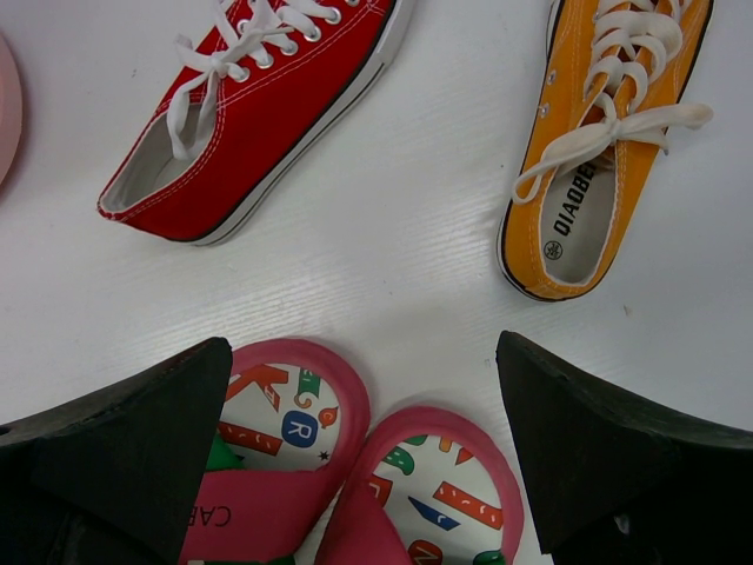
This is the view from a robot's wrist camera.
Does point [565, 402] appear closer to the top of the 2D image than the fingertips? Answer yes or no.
No.
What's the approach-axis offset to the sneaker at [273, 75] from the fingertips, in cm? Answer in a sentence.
Along where the gripper points, the separation between its tips and the sneaker at [273, 75] is 17.0 cm.
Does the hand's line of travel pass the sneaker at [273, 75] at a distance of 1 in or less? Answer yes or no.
no
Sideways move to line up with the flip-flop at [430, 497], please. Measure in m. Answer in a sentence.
Centering the tool tip on the flip-flop at [430, 497] calls for a sideways translation of 0.034 m to the right.
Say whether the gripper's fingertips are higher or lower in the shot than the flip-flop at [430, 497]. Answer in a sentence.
The gripper's fingertips are higher in the shot.
